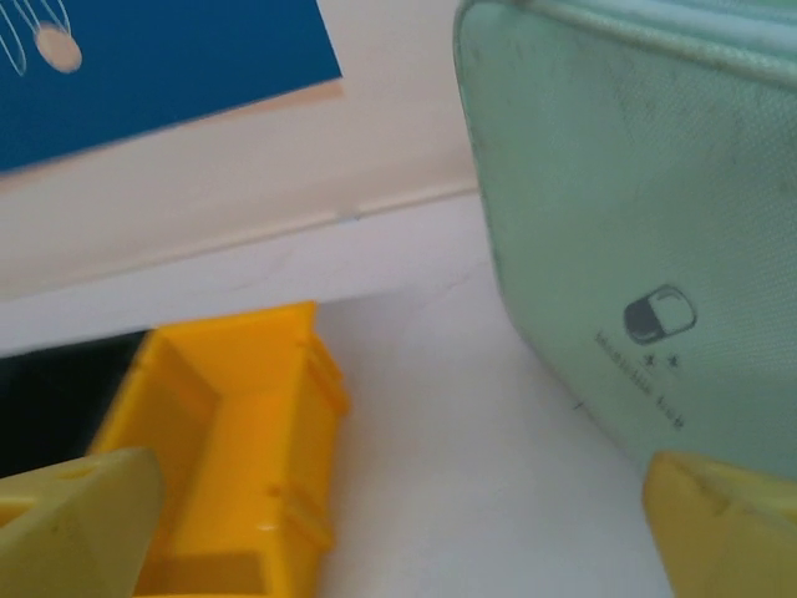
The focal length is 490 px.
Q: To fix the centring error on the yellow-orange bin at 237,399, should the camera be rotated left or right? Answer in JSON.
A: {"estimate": "left"}
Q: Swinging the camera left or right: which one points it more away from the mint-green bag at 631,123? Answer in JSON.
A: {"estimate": "left"}
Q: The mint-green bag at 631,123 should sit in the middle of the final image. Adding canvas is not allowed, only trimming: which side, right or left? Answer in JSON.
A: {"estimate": "left"}
